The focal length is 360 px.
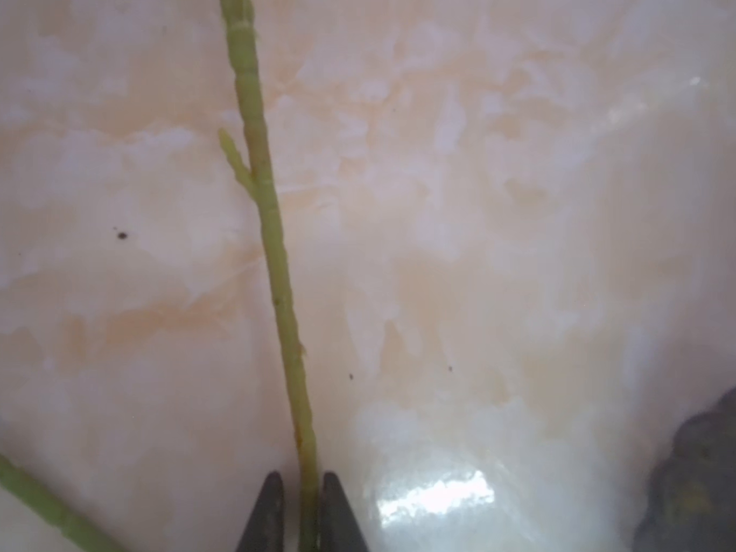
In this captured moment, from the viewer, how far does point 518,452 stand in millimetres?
111

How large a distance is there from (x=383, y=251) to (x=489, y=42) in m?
0.06

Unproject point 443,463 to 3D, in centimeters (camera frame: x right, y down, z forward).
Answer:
(2.0, 4.9, 10.6)

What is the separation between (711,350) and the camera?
5.00 inches

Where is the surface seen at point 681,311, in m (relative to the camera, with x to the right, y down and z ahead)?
(0.089, 0.010, 0.125)

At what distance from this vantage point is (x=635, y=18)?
0.12 metres

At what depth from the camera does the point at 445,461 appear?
0.11m

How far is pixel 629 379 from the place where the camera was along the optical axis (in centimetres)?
12.0

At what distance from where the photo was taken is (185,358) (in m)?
0.09

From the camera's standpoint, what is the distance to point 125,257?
0.08 metres

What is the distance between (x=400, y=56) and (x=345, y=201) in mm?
41

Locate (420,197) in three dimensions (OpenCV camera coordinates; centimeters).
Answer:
(1.3, -2.0, 10.5)

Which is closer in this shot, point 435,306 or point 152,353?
point 152,353

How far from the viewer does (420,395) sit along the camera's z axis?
104 mm

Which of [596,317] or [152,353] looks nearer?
[152,353]

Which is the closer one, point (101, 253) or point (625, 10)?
point (101, 253)

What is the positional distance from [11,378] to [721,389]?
199mm

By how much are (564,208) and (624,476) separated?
75 mm

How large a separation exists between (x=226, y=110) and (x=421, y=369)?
0.08 metres

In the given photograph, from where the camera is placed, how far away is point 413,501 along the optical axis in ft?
0.34

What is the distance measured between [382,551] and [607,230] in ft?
0.35
